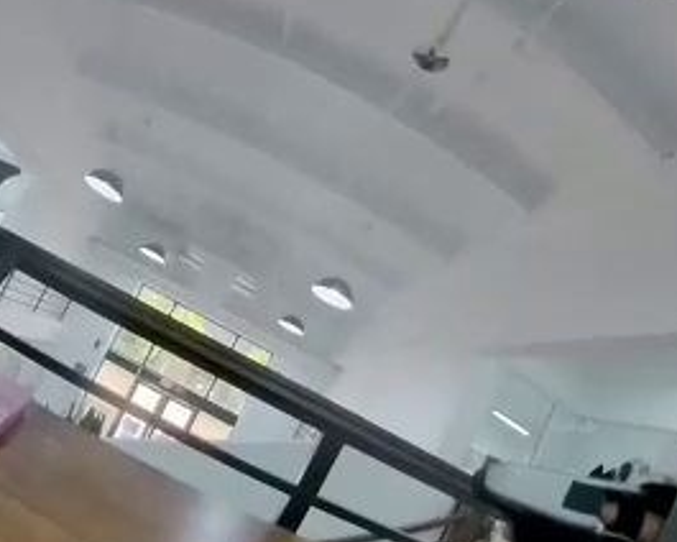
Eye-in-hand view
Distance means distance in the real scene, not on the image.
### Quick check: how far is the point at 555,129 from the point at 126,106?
15.5 ft

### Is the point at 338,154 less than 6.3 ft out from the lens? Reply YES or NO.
NO

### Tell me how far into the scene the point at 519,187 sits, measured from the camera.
12.0 ft

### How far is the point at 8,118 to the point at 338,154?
12.9 ft

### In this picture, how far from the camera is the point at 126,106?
14.9 ft

